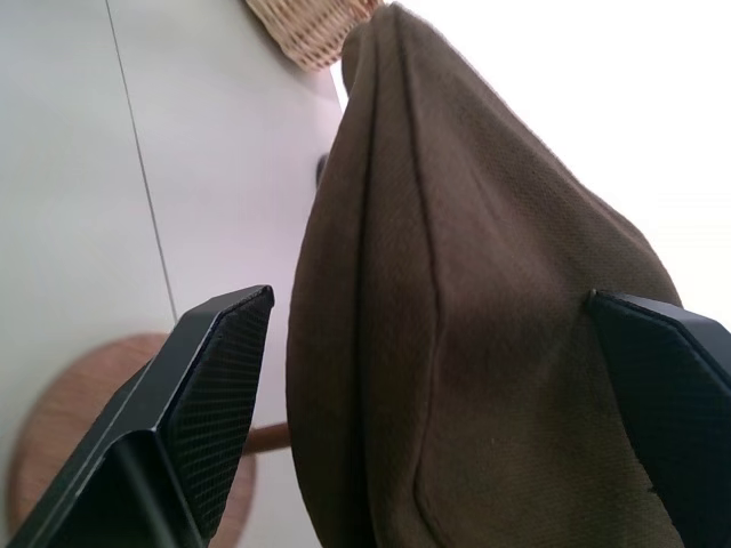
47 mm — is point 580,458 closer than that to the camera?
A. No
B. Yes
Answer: A
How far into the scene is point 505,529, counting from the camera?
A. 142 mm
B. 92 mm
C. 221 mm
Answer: B
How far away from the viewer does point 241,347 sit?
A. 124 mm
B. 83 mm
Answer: B
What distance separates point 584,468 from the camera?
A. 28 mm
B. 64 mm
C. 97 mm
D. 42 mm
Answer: C
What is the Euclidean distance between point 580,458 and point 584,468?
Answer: 2 mm.
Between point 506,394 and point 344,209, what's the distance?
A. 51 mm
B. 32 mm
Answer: A
